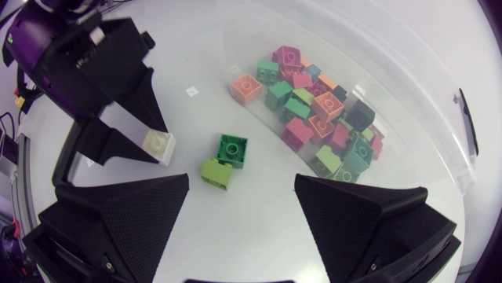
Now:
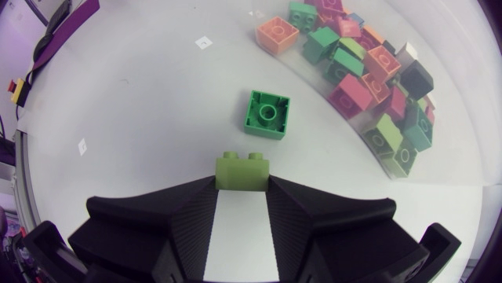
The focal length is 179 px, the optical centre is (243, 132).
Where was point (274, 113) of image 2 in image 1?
[236, 149]
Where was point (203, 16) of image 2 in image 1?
[192, 68]
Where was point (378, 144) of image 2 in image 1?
[321, 169]
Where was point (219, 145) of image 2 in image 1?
[198, 169]
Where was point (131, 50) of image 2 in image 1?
hidden
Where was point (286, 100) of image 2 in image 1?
[245, 140]
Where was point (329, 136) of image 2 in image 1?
[281, 165]
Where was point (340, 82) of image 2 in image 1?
[287, 124]
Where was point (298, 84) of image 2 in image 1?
[259, 127]
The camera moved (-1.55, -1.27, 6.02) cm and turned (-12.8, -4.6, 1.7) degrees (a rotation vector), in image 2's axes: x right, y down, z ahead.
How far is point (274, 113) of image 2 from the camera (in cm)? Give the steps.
Match in image 1: (236, 149)
Lens distortion: small
Corrected for the turn = (236, 149) rotated by (12.8, 4.6, -1.7) degrees = (250, 109)
Shift in x = 250 − 274 = -24 px
Pixels from centre = 250 − 243 = 7 px
Depth = (focal length × move right − pixels from centre × move ahead) ÷ shift = (179 × (-1.55) − 7 × 6.02) ÷ (-24) = (-277.45 − 42.14) ÷ (-24) = -319.59 ÷ (-24) = 13.3 cm
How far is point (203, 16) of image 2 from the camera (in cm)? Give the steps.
Match in image 1: (192, 68)
Lens distortion: too large to triangulate
Estimated depth ≈ 20.1 cm
